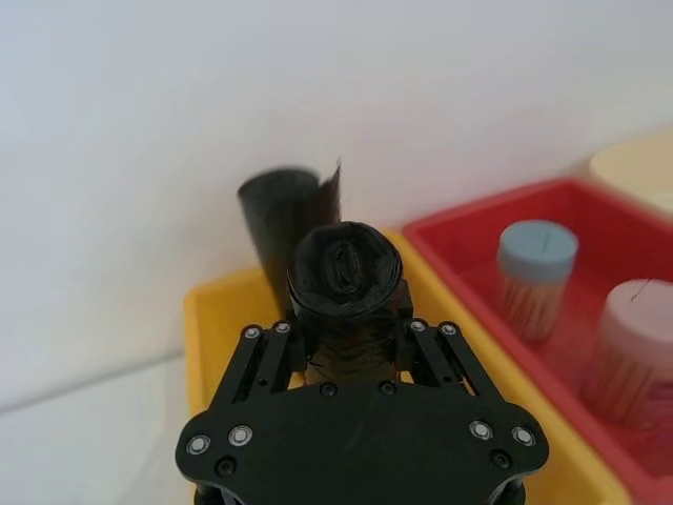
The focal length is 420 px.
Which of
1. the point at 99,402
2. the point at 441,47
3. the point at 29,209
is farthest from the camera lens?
the point at 99,402

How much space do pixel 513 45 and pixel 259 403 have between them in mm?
337

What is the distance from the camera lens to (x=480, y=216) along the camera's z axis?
1.201ft

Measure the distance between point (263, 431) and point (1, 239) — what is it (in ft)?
0.915

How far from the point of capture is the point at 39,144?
0.257m

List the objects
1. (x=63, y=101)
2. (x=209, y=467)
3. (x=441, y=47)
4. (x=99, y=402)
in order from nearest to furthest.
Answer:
1. (x=209, y=467)
2. (x=63, y=101)
3. (x=441, y=47)
4. (x=99, y=402)

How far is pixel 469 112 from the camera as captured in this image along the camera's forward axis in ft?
1.120

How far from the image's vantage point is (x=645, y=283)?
0.245 meters

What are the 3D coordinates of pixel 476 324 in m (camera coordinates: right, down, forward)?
(0.087, 0.042, 0.257)

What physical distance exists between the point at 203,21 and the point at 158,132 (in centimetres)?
7.5

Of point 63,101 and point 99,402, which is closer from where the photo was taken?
point 63,101

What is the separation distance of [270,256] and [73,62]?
0.533 ft

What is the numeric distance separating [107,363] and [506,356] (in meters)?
0.322

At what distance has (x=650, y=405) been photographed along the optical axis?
0.242m

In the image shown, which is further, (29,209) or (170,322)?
(170,322)

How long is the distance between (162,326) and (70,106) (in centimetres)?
18.4

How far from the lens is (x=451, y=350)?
14.6cm

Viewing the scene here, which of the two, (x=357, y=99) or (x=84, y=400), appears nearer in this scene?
(x=357, y=99)

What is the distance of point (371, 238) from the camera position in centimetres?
14.9

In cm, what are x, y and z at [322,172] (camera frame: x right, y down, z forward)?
(-1.2, -6.7, 32.6)

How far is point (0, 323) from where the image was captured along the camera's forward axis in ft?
1.012

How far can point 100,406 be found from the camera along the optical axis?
33.8 centimetres

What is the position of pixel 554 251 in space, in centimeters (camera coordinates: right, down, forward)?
(14.9, -0.4, 28.2)
